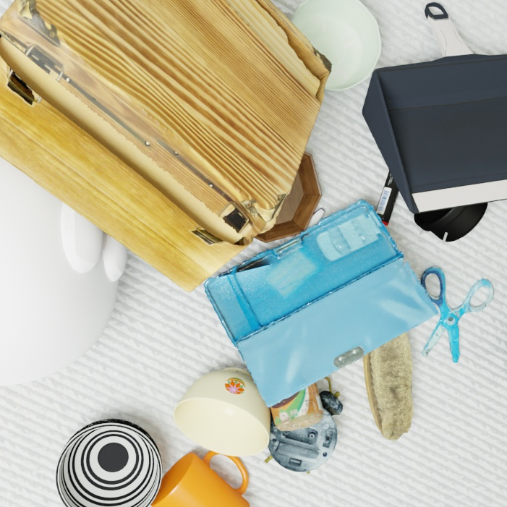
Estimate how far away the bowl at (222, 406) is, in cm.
80.2
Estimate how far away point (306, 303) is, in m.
0.77
